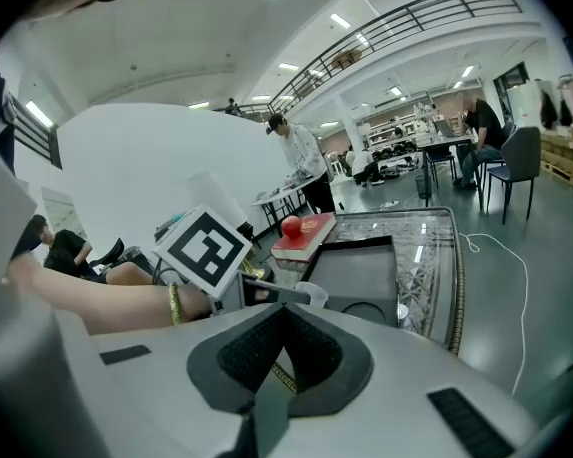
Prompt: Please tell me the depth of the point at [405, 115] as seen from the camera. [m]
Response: ~2.858 metres.

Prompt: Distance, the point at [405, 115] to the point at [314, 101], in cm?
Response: ~254.0 centimetres.

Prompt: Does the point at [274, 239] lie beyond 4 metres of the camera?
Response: No.

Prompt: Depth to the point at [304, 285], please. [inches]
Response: ~10.5 inches.

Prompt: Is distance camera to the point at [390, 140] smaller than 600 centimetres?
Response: Yes.

